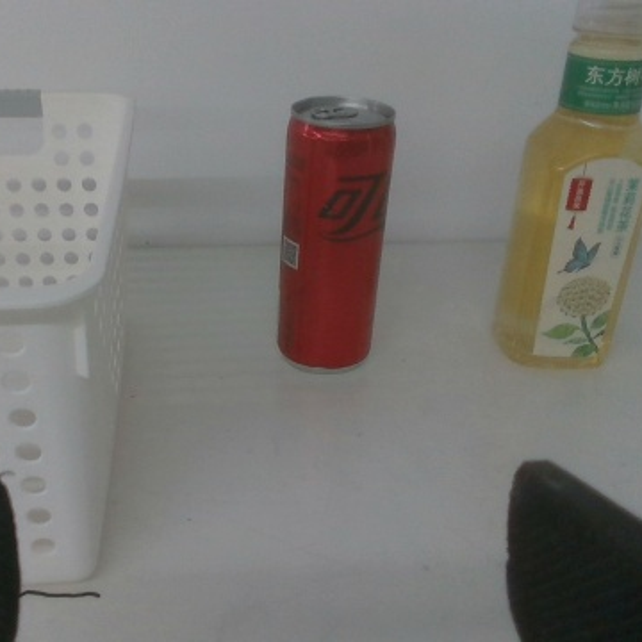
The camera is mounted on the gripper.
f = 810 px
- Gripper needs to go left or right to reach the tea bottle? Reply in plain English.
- To reach the tea bottle, the hand has to go right.
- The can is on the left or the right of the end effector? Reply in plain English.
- Relative to the end effector, the can falls on the right.
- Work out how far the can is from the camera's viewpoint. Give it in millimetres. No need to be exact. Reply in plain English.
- The picture puts the can at a depth of 414 millimetres.
